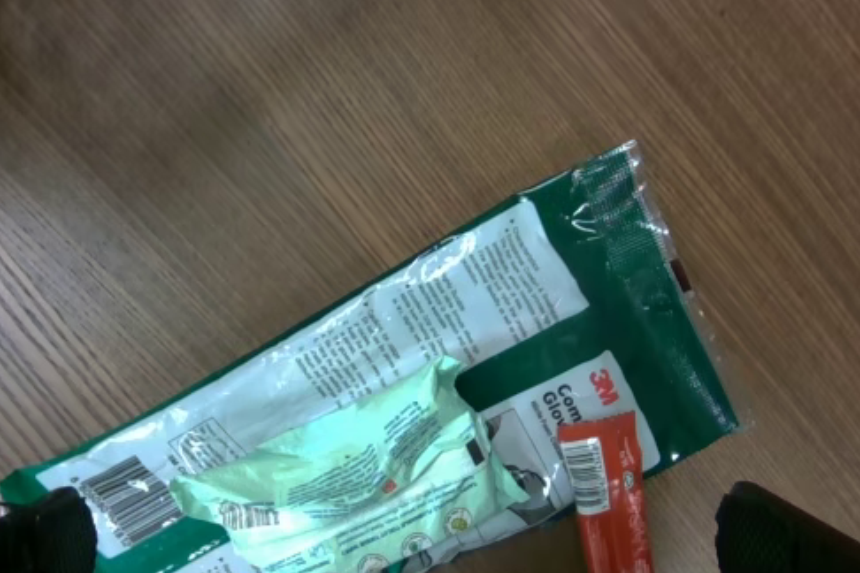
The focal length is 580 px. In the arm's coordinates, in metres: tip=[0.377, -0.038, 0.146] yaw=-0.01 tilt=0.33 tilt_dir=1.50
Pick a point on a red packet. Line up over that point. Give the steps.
Red packet: pixel (600, 448)
Spot straight below the gripper: (409, 352)
Offset right in the picture ≈ 0.080 m
Offset up in the picture ≈ -0.038 m
Picture right, in the arm's axes = (cos(yaw), sin(yaw)) = (cos(-0.01), sin(-0.01)) = (1.000, -0.010)
Picture up, in the arm's axes = (-sin(yaw), cos(yaw)) = (0.010, 1.000)
Move = offset right * picture right + offset up * picture up = 0.080 * (1.000, -0.010) + (-0.038) * (0.010, 1.000) = (0.080, -0.039) m
New position = tip + move = (0.377, -0.038) + (0.080, -0.039) = (0.457, -0.077) m
Distance to move = sqrt(0.080^2 + (-0.039)^2) = 0.089 m
Lined up before moving (within 0.02 m)? 0.089 >= 0.02, so no
